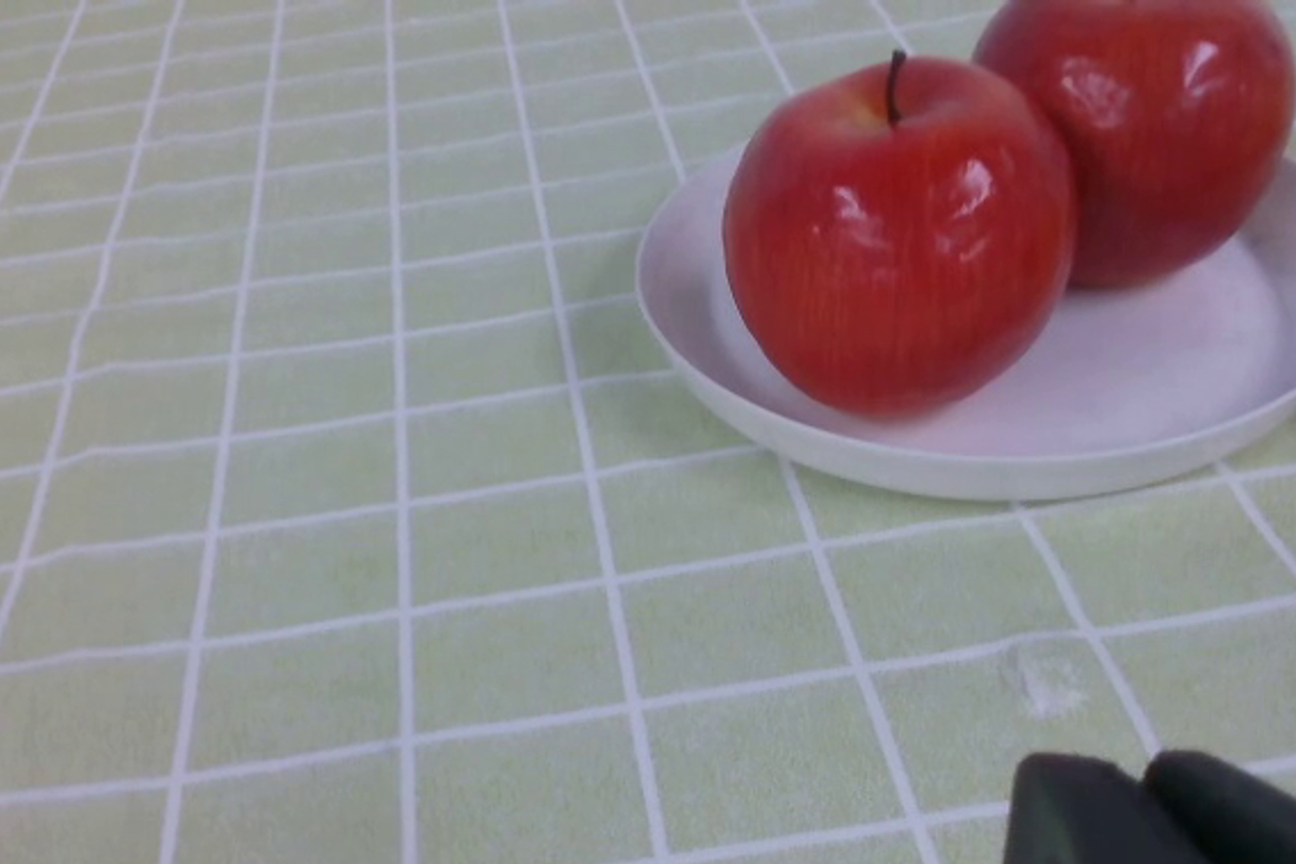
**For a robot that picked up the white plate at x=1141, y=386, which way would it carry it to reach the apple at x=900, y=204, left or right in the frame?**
Left.

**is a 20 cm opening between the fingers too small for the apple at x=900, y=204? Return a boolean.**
False

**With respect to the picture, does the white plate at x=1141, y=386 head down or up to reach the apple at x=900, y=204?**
Up.

